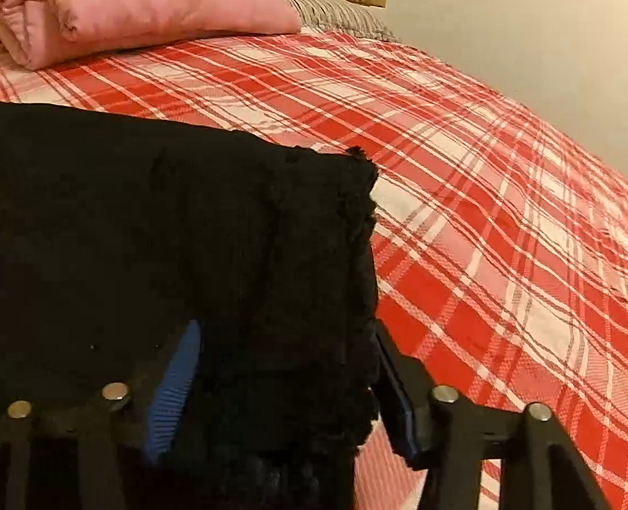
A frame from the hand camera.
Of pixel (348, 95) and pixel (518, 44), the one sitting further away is pixel (518, 44).
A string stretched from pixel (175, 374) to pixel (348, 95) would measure 0.429 m.
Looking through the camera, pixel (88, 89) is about 0.289 m away.
